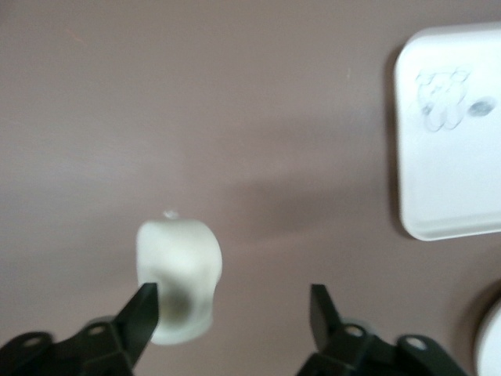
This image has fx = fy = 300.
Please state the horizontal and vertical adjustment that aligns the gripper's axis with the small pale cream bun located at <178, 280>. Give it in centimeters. left: 3.3 centimeters, then up: 0.9 centimeters
